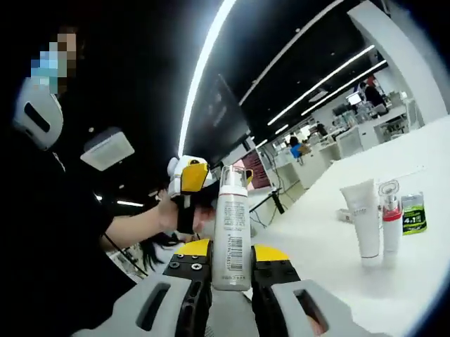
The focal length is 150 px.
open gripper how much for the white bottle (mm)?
28 millimeters
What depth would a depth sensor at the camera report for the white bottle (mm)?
103 millimeters
